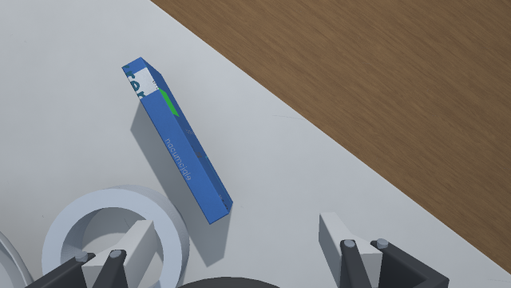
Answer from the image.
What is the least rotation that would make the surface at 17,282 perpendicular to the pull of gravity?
roughly 22 degrees
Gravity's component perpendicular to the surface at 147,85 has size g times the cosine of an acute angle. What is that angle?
roughly 0 degrees
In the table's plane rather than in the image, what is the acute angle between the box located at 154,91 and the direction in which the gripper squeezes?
roughly 63 degrees
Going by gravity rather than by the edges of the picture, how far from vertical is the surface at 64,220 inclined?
roughly 90 degrees
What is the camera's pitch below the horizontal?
roughly 88 degrees
